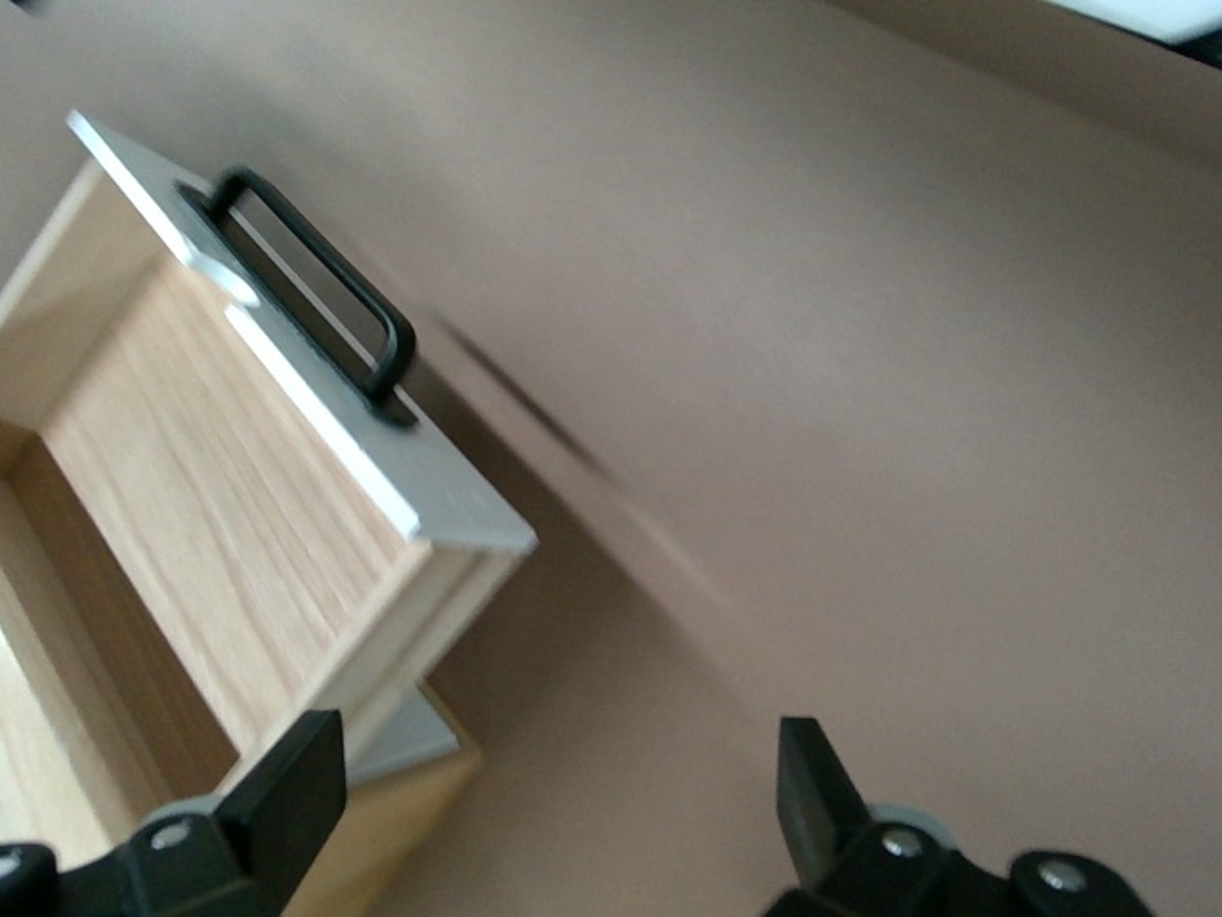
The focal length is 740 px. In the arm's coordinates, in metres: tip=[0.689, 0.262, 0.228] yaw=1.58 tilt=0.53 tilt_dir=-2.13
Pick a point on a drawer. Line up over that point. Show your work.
Drawer: pixel (231, 497)
Where the gripper would land: (796, 643)
Gap right in the picture ≈ -0.260 m
Gap up in the picture ≈ 0.078 m
Picture right, in the arm's axes = (cos(yaw), sin(yaw)) = (cos(1.58), sin(1.58)) = (-0.009, 1.000)
Picture up, in the arm's axes = (-sin(yaw), cos(yaw)) = (-1.000, -0.009)
Move = gap right × picture right + gap up × picture up = -0.260 × (-0.009, 1.000) + 0.078 × (-1.000, -0.009) = (-0.076, -0.261) m
Goal = tip + move = (0.689, 0.262) + (-0.076, -0.261) = (0.613, 0.001) m
Distance to move = √((-0.076)² + (-0.261)²) = 0.272 m
Lined up before moving (within 0.02 m)? 0.272 ≥ 0.02, so no
